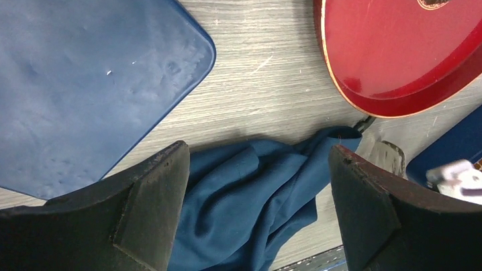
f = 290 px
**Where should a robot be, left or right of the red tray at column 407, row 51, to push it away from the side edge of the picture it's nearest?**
right

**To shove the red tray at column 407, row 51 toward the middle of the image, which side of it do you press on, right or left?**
right

